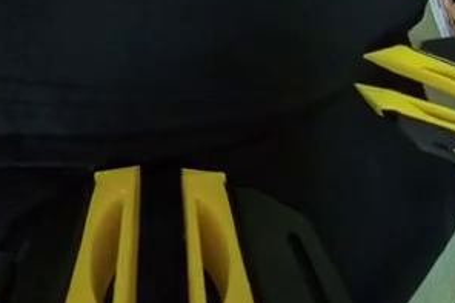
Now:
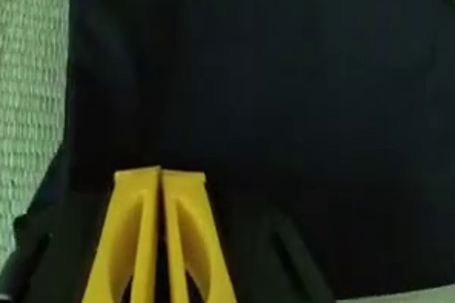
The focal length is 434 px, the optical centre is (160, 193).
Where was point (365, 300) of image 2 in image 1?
out of view
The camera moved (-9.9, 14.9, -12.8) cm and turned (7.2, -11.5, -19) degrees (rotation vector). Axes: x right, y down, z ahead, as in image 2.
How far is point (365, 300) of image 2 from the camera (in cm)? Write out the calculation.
Match in image 1: out of view, so can't triangulate
Depth by eye ≈ 32.1 cm
